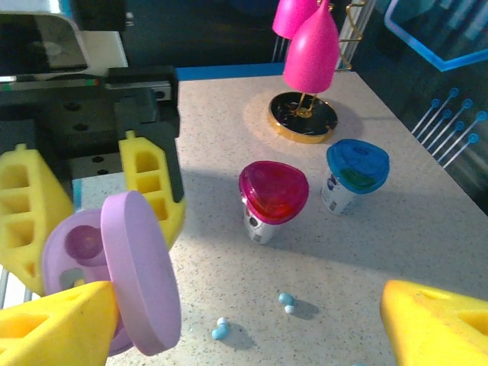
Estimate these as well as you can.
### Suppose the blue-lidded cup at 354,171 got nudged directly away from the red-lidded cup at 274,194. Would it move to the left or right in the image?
right

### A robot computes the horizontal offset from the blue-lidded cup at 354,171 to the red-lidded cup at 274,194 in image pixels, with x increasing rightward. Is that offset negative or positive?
negative

